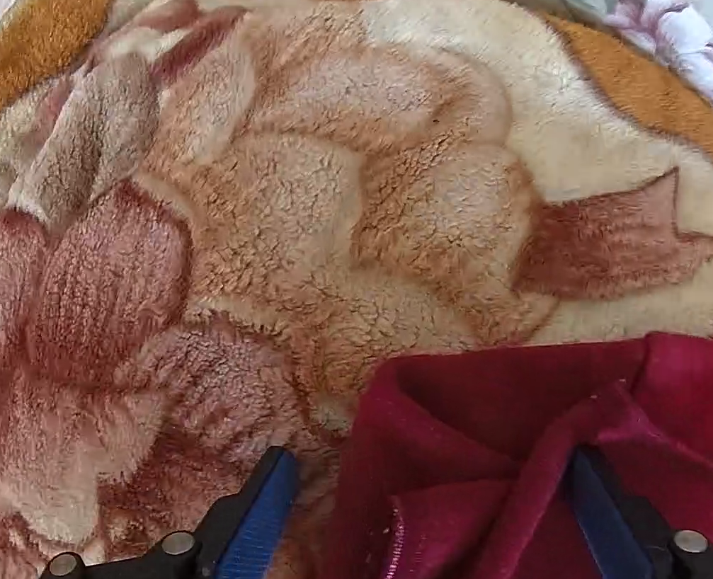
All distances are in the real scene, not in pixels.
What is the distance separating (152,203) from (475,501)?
0.467 ft

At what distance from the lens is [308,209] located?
140 mm

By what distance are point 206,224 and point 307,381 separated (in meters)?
0.063

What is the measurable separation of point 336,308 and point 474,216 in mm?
52

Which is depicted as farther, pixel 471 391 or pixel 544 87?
pixel 544 87

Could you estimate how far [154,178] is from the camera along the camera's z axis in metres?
0.147

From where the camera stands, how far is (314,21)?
0.149 meters

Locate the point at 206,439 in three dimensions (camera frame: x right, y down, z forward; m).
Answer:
(-0.049, 0.046, 0.127)

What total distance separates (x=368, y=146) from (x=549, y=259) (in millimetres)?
70

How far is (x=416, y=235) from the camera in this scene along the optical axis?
13.6cm

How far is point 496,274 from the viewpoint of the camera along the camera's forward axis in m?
0.130

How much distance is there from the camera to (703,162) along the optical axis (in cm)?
12.8

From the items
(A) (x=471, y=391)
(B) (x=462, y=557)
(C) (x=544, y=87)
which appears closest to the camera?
(B) (x=462, y=557)

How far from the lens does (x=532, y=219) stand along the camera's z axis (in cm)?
13.1

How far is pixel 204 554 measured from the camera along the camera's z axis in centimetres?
6.7

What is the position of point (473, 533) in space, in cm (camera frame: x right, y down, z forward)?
(2.7, 5.8, 9.0)

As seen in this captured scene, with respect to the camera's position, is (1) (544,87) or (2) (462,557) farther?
(1) (544,87)

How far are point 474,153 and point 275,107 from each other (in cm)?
7.1

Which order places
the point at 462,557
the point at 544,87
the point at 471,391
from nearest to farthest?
1. the point at 462,557
2. the point at 471,391
3. the point at 544,87

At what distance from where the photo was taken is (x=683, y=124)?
13.2cm

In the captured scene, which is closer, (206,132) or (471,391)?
(471,391)

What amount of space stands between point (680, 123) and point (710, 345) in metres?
0.094

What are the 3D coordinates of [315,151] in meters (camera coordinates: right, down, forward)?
(-0.015, -0.046, 0.141)
